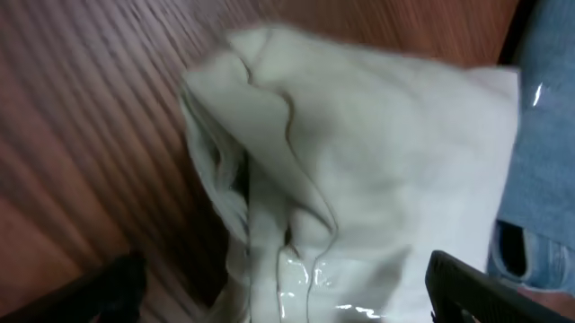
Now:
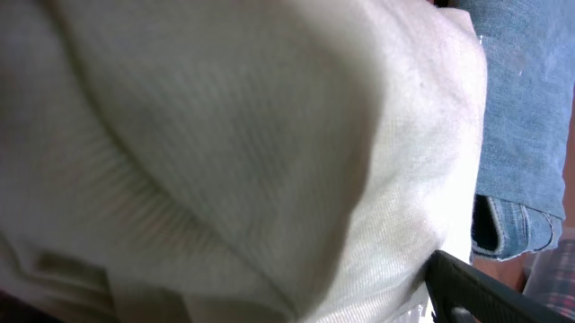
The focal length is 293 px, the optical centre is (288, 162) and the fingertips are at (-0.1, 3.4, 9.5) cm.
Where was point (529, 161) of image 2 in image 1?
out of view
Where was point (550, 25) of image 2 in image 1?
out of view
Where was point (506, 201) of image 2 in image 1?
[543, 237]
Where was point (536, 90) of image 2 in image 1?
out of view
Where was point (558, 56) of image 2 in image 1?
out of view
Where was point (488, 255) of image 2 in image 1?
[513, 279]
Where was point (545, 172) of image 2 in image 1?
out of view
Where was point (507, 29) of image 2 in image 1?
[567, 82]
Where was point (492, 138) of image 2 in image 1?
[536, 178]
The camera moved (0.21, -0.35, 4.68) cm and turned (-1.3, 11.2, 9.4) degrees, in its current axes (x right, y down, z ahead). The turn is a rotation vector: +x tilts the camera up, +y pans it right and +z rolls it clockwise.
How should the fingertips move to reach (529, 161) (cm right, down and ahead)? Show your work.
Same point in image 1: out of view, so can't triangulate
Depth by eye ~ 19.0 cm
Right of the camera ~ 15.9 cm
Down from the camera ~ -0.1 cm
Offset = (right, down, depth) - fingertips = (15.9, -0.1, 19.0) - (-0.1, 3.4, 9.5) = (16.0, -3.5, 9.5) cm
Between the fingers? no
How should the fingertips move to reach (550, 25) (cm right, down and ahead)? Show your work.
Same point in image 1: out of view, so can't triangulate
Depth by eye ~ 19.4 cm
Right of the camera ~ 17.6 cm
Down from the camera ~ -9.2 cm
Offset = (right, down, depth) - fingertips = (17.6, -9.2, 19.4) - (-0.1, 3.4, 9.5) = (17.7, -12.6, 9.9) cm
Between the fingers? no
